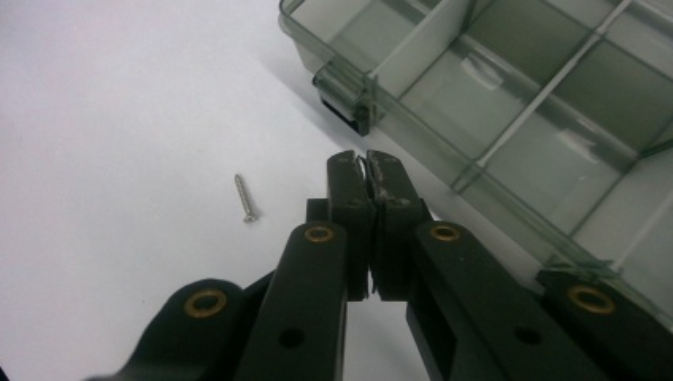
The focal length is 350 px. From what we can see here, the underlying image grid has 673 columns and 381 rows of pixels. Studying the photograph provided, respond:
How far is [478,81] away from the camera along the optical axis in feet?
0.529

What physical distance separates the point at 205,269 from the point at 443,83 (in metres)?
0.141

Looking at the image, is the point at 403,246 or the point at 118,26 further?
the point at 118,26

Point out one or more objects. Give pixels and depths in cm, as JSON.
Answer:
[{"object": "compartment box", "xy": [507, 111], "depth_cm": 15.7}, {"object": "loose screw", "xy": [245, 196], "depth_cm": 16.2}, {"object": "white counter", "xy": [119, 119], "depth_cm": 18.0}]

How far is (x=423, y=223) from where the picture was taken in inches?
3.07

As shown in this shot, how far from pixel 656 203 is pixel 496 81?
0.082m

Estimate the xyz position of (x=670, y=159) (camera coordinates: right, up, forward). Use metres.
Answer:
(0.132, 0.012, 0.135)

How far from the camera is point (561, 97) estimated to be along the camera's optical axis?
15.3cm

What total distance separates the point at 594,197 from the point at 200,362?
0.533ft

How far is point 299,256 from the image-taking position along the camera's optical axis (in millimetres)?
67

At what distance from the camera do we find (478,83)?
0.161 m

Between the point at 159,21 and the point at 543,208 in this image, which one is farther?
the point at 159,21

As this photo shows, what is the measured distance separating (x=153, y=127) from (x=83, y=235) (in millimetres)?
63

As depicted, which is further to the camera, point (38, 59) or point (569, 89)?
point (38, 59)

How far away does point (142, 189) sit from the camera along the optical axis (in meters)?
0.171

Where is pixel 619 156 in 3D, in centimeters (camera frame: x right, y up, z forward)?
(12.2, 1.4, 14.7)

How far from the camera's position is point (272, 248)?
0.157 m

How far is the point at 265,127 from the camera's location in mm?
170
